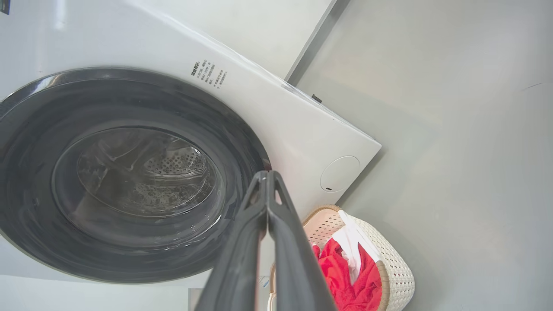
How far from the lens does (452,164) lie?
41.8 cm

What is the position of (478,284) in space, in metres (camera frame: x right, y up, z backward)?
(0.328, -0.183, -0.332)

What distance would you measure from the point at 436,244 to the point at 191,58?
53.8cm

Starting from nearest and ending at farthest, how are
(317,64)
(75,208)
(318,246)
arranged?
(75,208)
(318,246)
(317,64)

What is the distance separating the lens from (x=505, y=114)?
36.5 cm

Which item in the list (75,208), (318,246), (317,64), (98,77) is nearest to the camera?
(98,77)

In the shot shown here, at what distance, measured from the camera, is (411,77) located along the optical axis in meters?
0.554

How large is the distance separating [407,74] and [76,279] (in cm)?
96.1

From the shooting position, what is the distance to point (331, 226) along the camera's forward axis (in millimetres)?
506

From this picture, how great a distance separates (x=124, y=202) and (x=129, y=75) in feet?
0.959

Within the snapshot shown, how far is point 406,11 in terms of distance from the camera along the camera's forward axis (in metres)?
0.633

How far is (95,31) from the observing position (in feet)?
0.880

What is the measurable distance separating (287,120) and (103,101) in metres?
0.299

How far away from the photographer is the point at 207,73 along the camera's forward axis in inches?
13.15

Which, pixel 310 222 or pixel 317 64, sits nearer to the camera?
pixel 310 222

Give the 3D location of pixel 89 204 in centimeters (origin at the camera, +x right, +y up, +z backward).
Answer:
(-38.0, -6.7, -42.2)

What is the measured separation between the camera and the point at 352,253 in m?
0.456

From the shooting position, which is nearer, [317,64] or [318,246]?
[318,246]

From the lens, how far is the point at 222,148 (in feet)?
1.329

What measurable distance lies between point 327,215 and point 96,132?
0.463 meters

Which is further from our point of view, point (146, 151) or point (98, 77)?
point (146, 151)

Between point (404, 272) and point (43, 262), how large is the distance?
70.5cm

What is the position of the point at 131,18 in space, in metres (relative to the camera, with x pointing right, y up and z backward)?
(-0.192, 0.203, -0.273)
